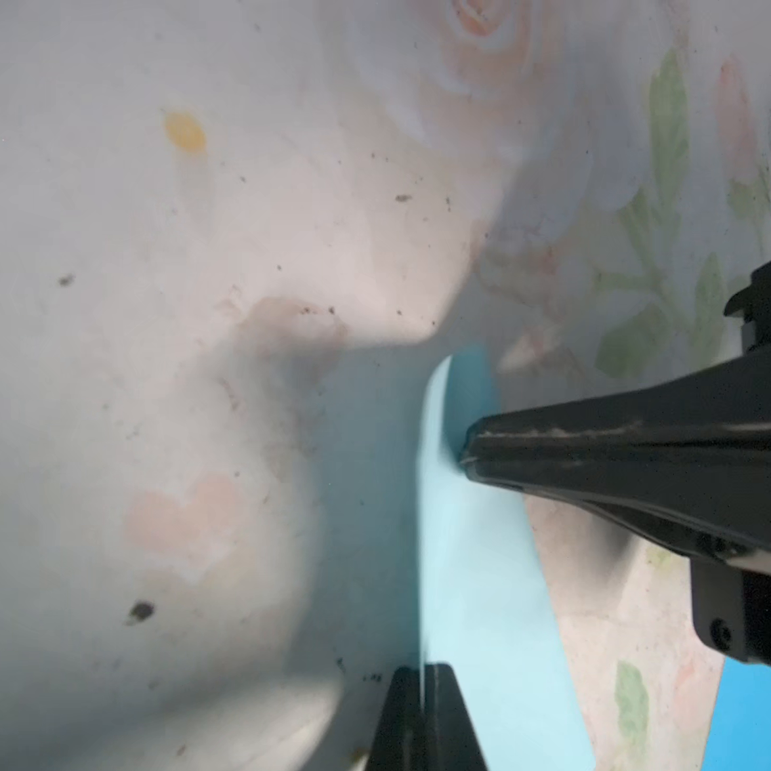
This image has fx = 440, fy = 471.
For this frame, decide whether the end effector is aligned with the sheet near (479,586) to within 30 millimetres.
Yes.
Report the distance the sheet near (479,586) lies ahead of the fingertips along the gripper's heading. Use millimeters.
17
